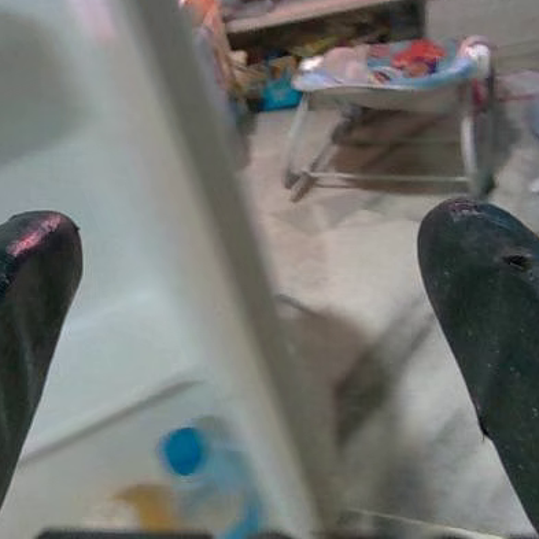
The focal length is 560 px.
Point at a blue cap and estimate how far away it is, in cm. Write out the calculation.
Location: (188, 464)
Opposite edges: (175, 431), (195, 472)
Size in the image = √((195 − 175)² + (472 − 431)²) = 46 px
Physical size ≈ 3.2 cm
Distance = focal length × physical size ÷ size in the image = 560 × 3.2 ÷ 46 = 39.0 cm
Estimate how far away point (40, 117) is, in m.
0.234
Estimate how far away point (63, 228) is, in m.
0.093
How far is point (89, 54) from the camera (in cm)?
19.0
